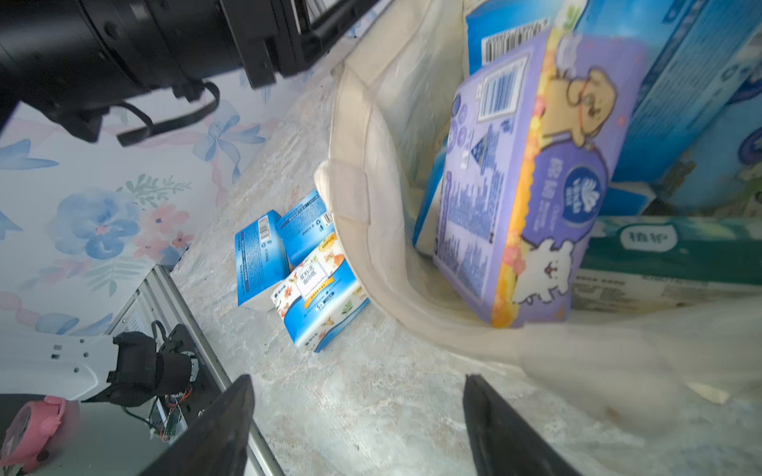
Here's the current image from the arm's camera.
Looking at the lilac pack at column 543, row 108, would the blue pack at column 260, row 250 have to come closer to the camera or go farther from it to end up there? closer
To get to the lilac pack at column 543, row 108 in this view, which way must the blue pack at column 260, row 250 slide, left or right? right
Is the lilac pack at column 543, row 108 too wide for a 6 cm grip? yes
Answer up or down. In the frame, which way is the blue pack at column 260, row 250 from the lilac pack at column 543, row 108? down
